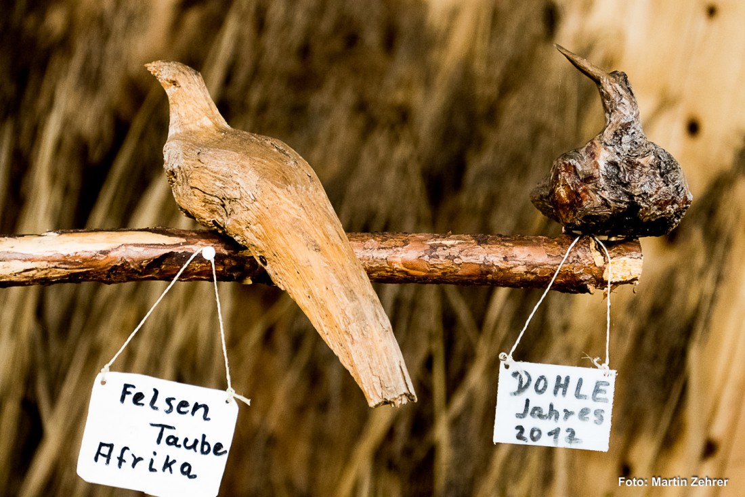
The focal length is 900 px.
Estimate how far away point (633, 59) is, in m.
0.711
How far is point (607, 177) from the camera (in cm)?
50.7
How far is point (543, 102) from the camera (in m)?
0.721
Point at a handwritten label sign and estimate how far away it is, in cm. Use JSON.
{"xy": [553, 405], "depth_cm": 54.2}
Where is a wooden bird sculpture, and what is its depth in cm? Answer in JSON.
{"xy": [280, 228], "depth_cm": 48.5}
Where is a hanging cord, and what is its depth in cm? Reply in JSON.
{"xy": [210, 258], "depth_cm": 51.8}
